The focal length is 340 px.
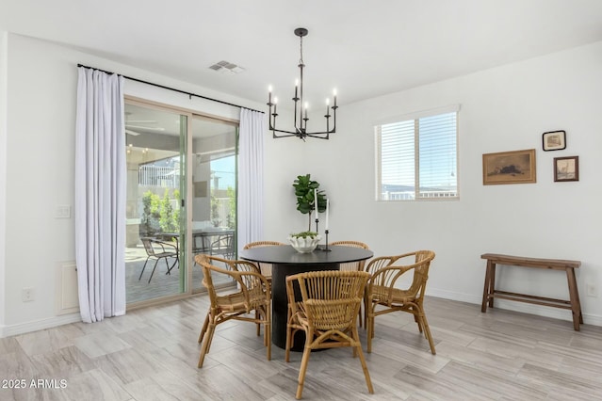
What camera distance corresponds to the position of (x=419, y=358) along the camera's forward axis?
105 inches

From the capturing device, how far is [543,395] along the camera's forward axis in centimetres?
213

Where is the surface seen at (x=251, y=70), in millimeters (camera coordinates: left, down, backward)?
(588, -1537, -4038)

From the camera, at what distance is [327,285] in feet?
7.21

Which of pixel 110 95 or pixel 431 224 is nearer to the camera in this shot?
pixel 110 95

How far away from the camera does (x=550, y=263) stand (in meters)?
3.38

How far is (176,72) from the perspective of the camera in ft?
13.5

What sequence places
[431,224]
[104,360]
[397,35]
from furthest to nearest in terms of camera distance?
[431,224], [397,35], [104,360]

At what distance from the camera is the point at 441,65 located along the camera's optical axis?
3.91 meters

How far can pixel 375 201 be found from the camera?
5065mm

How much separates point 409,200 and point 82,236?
394 cm

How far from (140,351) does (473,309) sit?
11.4ft

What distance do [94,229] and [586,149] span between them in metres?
5.07

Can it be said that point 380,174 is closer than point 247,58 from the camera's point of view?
No

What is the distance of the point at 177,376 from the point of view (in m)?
2.38

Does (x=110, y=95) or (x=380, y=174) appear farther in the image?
(x=380, y=174)

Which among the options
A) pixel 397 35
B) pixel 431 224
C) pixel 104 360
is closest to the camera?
pixel 104 360

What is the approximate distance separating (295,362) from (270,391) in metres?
0.41

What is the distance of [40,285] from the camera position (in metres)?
3.32

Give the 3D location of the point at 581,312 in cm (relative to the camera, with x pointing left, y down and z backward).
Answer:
(-283, 112, -344)

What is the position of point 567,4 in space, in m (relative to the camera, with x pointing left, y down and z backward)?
(-2.11, -1.56, -2.71)

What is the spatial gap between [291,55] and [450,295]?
3454 mm

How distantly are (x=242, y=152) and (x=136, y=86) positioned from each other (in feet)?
5.21
